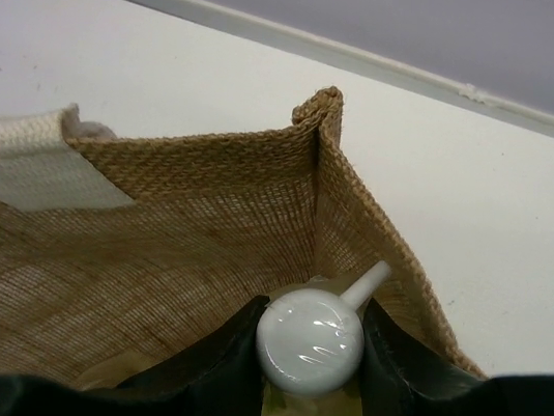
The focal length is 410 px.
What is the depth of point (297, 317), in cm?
11.4
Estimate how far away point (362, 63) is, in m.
0.424
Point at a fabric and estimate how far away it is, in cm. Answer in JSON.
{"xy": [79, 302], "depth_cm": 20.7}
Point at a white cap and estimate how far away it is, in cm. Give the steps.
Location: (311, 330)
Edge pixels: (316, 290), (347, 381)
Apparent span = √((347 − 316)² + (381 − 290)²) = 96 px
Actual span ≈ 2.7 cm
Depth = focal length × actual span ÷ apparent span = 410 × 2.7 ÷ 96 = 11.5 cm
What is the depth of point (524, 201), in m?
0.365
